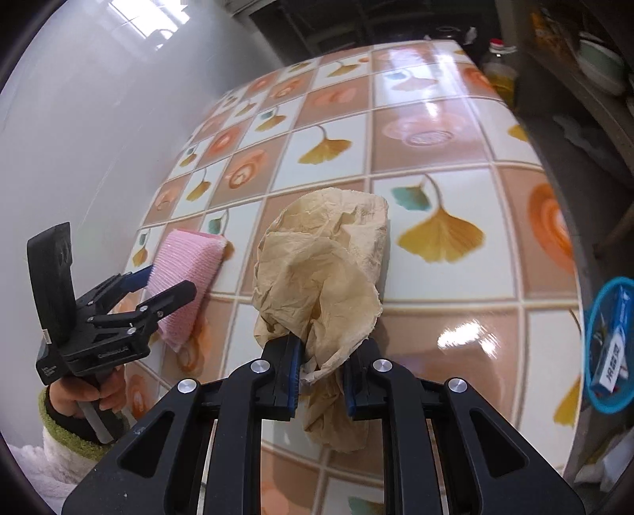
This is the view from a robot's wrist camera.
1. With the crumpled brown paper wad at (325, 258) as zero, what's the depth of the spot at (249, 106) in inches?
11.0 inches
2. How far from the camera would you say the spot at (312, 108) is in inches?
10.1 inches
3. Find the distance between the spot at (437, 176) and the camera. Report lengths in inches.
5.8 inches
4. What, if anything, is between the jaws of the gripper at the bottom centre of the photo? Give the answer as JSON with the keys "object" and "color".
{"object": "a crumpled, paper-like or cloth-like wad", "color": "light brown"}
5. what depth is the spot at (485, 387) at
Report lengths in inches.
3.4 inches
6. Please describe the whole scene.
A black gripper reaches over a tiled surface with white and brownish-pink squares, many of them decorated with yellow ginkgo leaves, and a crumpled tan wad sits at its jaws. On the left, a hand works a second black gripper next to a pink sponge-like block. A pale glossy wall rises on the left, and on the right there are a blue basket, a bottle of yellowish liquid and a shelf with bowls.
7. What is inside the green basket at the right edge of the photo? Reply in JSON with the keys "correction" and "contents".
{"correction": "The basket at the right edge is blue, not green.", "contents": "a blue and white package or item"}
